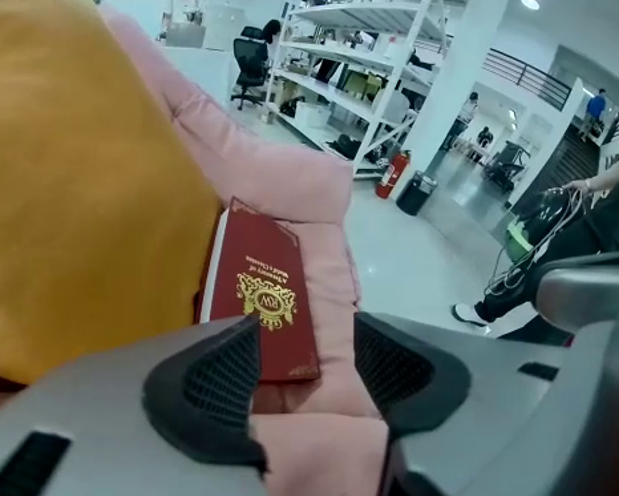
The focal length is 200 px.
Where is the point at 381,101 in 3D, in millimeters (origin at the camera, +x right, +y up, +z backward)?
(507, 983, -1106)

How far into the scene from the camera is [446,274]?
4.235 feet

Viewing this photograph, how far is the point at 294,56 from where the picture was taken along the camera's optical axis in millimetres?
3827

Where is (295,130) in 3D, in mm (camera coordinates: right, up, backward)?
(-172, 1454, -2227)

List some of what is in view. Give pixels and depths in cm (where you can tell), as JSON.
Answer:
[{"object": "orange cushion", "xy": [27, 172]}, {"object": "book", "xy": [265, 298], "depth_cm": 27.1}]

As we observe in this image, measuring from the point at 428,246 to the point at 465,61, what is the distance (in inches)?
57.68

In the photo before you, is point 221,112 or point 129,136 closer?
point 129,136

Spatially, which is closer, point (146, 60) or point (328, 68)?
point (146, 60)

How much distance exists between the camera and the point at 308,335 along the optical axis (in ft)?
0.978

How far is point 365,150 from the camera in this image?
1.393 meters

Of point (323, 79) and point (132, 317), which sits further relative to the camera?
point (323, 79)

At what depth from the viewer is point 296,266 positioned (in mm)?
364

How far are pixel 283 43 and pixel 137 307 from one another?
115.47 inches

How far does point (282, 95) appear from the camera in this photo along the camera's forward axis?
201.5 centimetres

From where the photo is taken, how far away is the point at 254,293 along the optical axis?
0.858 ft

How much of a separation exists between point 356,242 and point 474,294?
1008 millimetres

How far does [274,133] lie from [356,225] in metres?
1.494

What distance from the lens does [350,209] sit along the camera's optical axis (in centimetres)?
143.7
